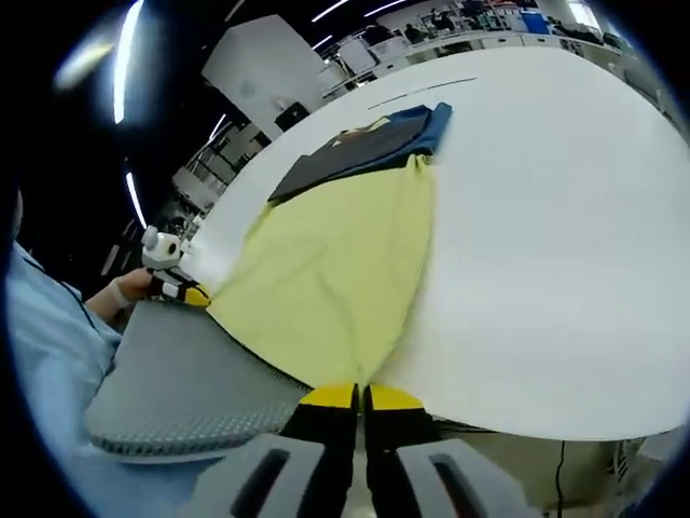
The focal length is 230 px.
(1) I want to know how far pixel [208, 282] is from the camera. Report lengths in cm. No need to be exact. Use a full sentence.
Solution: The distance between the lens and pixel [208, 282] is 44 centimeters.
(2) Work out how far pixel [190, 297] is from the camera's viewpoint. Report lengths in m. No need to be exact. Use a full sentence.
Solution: Pixel [190, 297] appears at a camera distance of 0.32 meters.
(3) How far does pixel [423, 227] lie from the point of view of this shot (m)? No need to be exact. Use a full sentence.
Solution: The camera sees pixel [423, 227] at a depth of 0.16 meters.
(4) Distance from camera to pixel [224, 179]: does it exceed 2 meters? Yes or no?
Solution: Yes
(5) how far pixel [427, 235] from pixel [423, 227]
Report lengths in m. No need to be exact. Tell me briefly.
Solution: Straight-line distance, pixel [427, 235] to pixel [423, 227]: 0.01 meters.
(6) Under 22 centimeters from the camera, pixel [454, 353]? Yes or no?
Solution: Yes
